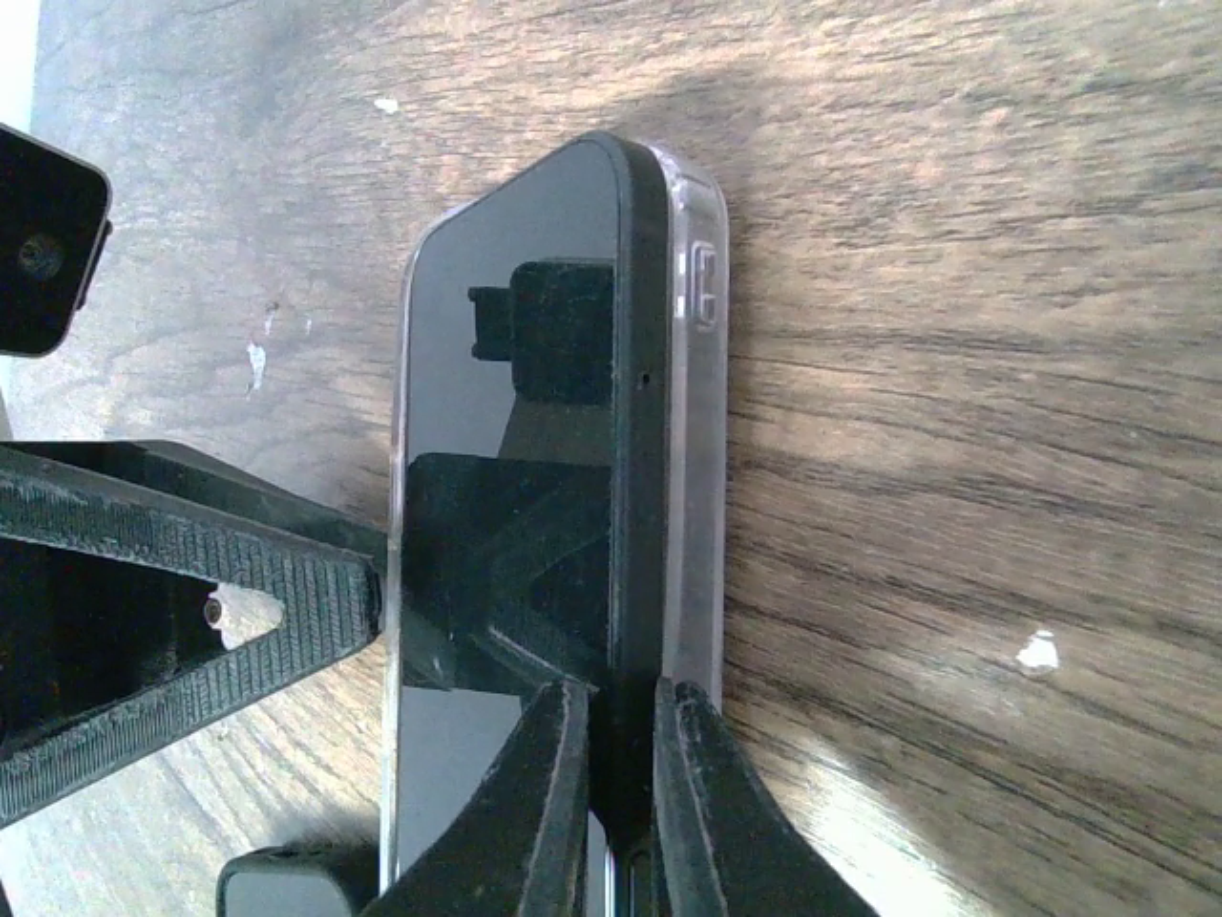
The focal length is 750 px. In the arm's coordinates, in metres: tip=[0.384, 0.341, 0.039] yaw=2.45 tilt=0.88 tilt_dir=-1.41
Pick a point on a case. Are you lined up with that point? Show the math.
Case: at (697, 478)
Where the gripper would land if lowered straight down: (619, 727)
Offset right in the image ≈ 0.009 m
Offset up in the image ≈ 0.032 m
Image right, in the arm's axes = (cos(yaw), sin(yaw)) = (cos(2.45), sin(2.45)) = (-0.770, 0.638)
Image up, in the arm's axes = (-sin(yaw), cos(yaw)) = (-0.638, -0.770)
Move = offset right · image right + offset up · image up = 0.009 · (-0.770, 0.638) + 0.032 · (-0.638, -0.770) = (-0.027, -0.019) m
New position = tip + move = (0.384, 0.341) + (-0.027, -0.019) = (0.357, 0.322) m
Distance to move = √((-0.027)² + (-0.019)²) = 0.033 m
Lined up (within 0.02 m)? 0.033 ≥ 0.02, so no
